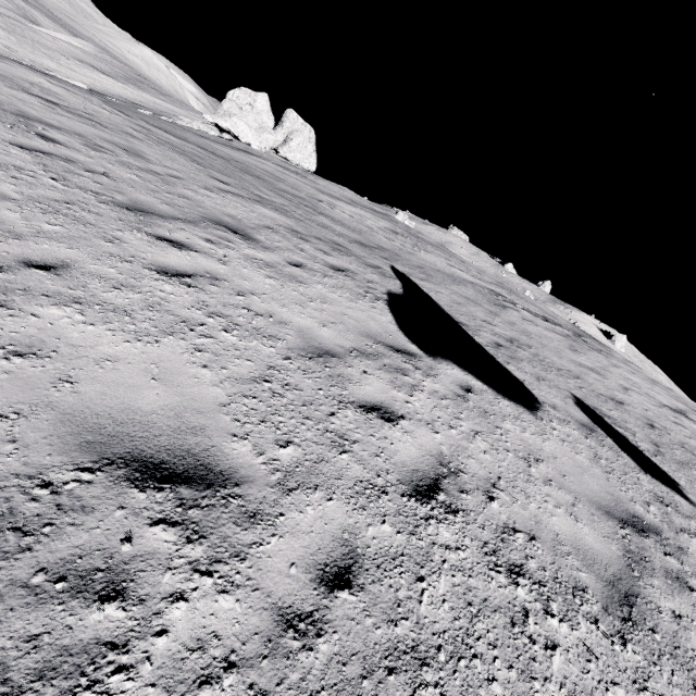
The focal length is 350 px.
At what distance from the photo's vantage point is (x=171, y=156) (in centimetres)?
993

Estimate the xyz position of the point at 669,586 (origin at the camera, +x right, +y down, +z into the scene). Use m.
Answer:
(3.61, 2.68, 3.91)

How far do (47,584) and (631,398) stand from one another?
13.9m

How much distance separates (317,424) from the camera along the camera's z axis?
3.51 metres

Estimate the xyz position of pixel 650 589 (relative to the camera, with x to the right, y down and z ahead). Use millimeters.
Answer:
(3240, 2588, 3723)

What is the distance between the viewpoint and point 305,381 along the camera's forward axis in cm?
402

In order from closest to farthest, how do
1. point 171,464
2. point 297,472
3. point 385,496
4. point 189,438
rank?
point 171,464
point 189,438
point 297,472
point 385,496

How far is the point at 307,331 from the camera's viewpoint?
16.5ft

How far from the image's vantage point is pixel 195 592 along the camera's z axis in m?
1.95

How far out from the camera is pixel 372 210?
33.1 m

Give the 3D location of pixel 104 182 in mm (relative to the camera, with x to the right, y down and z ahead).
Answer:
(-4346, -2965, 6223)

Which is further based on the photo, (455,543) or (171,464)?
(455,543)

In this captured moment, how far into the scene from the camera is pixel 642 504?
530 cm

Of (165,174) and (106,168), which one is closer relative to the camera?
(106,168)

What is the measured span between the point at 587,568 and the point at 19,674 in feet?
14.6

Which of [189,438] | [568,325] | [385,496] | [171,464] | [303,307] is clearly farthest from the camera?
[568,325]

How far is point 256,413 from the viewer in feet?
10.7

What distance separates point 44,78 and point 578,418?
17.6 metres

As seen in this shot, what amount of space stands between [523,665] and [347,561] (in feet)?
4.65

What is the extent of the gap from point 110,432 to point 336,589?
1.91 metres

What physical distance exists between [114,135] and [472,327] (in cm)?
1080

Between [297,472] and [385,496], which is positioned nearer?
[297,472]

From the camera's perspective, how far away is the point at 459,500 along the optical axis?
139 inches
